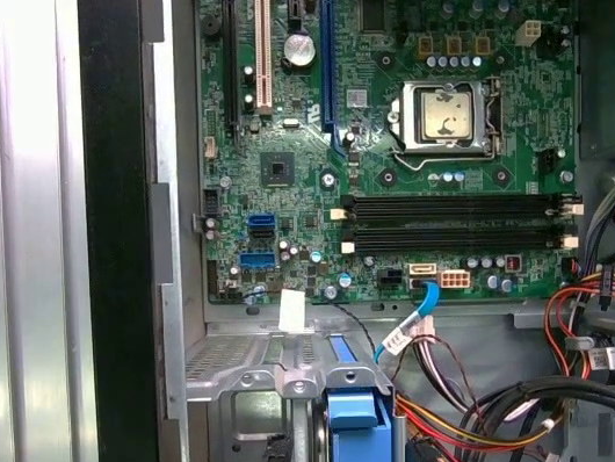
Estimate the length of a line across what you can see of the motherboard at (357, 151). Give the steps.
Actual size: about 24.2 cm
Endpoints: (203, 151), (574, 151)
Apparent size = 574 - 203 = 371 px
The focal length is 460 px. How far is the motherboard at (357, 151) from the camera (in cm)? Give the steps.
Distance = focal length * actual size / apparent size = 460 * 24.2 / 371 = 30.0 cm
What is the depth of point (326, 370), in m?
0.17
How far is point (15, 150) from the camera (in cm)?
30.4
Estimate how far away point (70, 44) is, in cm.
30.2
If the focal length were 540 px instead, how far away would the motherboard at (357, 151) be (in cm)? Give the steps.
Distance = focal length * actual size / apparent size = 540 * 24.2 / 371 = 35.2 cm
